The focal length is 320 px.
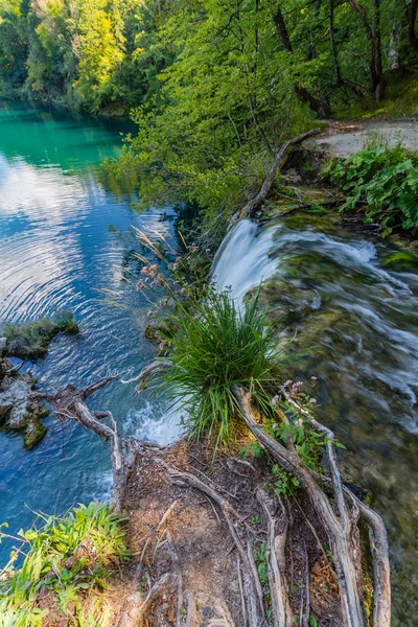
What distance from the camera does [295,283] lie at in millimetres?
4113

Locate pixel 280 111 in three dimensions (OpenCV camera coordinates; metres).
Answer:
(1.94, -5.49, 8.69)

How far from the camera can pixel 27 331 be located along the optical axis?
23.9 feet

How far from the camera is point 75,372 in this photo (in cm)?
648

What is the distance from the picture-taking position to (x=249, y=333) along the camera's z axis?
2.78 m

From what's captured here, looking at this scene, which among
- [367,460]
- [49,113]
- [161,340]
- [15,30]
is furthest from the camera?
[15,30]

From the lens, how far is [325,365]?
9.80 feet

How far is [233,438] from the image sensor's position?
8.71 ft

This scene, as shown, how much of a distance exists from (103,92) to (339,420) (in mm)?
44239

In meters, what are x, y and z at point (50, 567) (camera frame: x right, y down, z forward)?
(-0.88, 1.42, 1.79)

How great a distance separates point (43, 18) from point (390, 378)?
67482 millimetres

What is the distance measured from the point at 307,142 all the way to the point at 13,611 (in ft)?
29.7

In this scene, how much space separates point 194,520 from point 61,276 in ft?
30.4

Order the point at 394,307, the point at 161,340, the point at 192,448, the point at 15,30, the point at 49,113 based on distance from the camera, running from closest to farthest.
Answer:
the point at 192,448 → the point at 394,307 → the point at 161,340 → the point at 49,113 → the point at 15,30

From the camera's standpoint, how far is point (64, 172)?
66.5 ft

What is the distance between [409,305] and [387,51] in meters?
10.9

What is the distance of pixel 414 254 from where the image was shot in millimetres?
4641

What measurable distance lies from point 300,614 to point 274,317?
244cm

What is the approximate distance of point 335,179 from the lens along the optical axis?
20.6ft

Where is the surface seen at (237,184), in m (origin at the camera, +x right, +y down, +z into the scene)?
(0.68, -3.03, 7.52)

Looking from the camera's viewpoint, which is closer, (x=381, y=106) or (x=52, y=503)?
(x=52, y=503)

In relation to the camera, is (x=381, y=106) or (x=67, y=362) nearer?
(x=67, y=362)

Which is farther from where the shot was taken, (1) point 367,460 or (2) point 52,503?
(2) point 52,503
